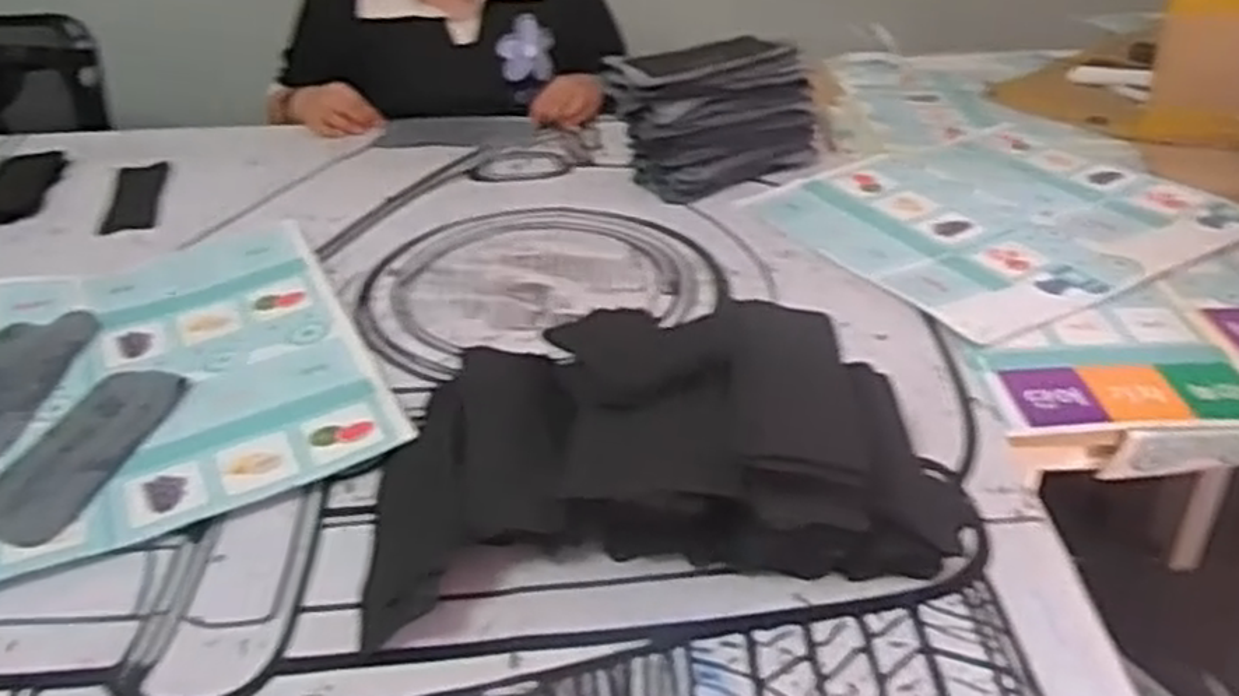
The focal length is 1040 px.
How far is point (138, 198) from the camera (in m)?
1.30
